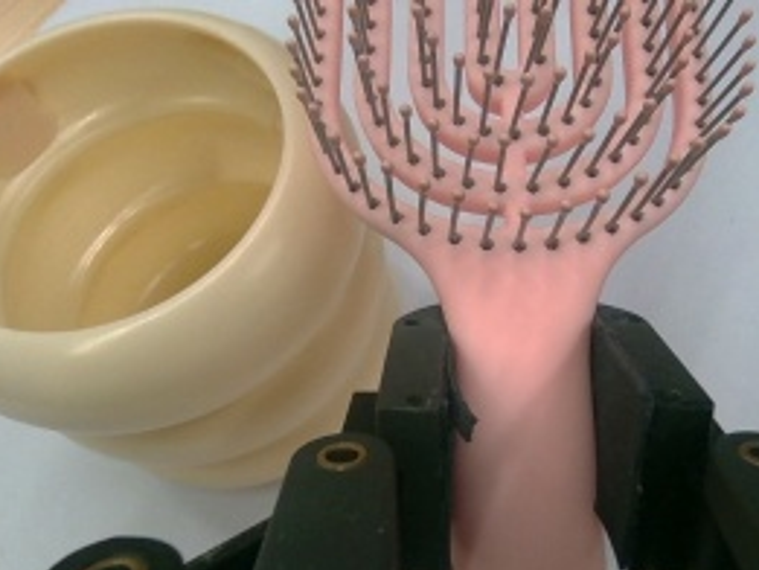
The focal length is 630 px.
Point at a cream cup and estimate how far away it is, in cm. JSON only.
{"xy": [141, 286], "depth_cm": 18.9}
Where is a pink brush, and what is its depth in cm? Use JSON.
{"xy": [478, 184], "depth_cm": 8.8}
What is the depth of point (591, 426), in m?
0.10
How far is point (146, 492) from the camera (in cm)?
20.3
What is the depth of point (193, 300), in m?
0.12
